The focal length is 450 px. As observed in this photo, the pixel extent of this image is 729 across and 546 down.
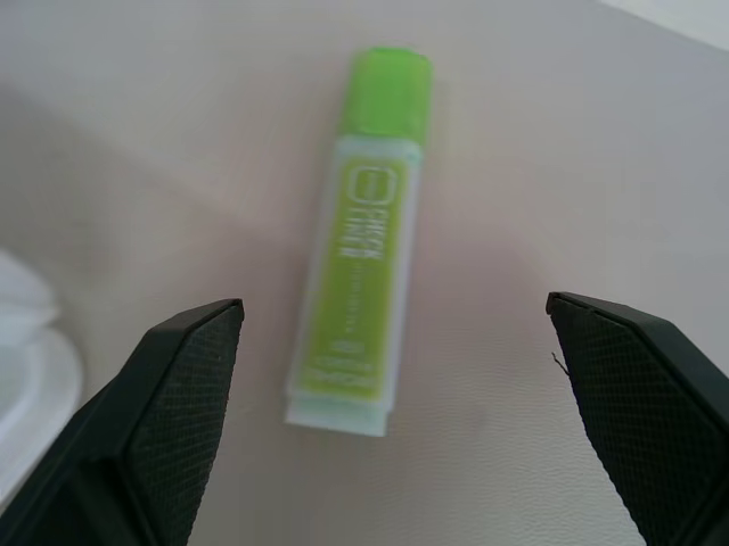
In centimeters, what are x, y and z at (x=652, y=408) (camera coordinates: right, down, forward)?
(4.4, 2.1, 6.7)

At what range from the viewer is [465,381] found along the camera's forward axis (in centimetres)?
11.4

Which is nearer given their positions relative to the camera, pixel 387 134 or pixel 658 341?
pixel 658 341

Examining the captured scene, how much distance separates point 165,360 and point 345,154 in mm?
79

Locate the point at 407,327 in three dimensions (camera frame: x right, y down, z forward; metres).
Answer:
(0.013, 0.015, 0.121)

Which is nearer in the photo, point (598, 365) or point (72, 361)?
point (598, 365)

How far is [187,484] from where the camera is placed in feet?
0.227

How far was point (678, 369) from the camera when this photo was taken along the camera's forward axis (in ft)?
0.211

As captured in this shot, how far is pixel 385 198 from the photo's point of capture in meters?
0.121

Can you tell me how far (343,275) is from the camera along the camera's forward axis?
11.6 centimetres

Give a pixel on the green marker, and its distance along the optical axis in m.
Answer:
(365, 296), 0.114 m

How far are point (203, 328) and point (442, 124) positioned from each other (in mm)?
97

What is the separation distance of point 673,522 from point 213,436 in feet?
0.242

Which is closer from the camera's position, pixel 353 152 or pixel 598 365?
pixel 598 365

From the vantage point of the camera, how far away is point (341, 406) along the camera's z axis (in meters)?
0.106

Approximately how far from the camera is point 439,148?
136mm

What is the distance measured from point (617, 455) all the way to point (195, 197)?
0.125 metres

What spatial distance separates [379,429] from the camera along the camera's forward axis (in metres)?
0.106
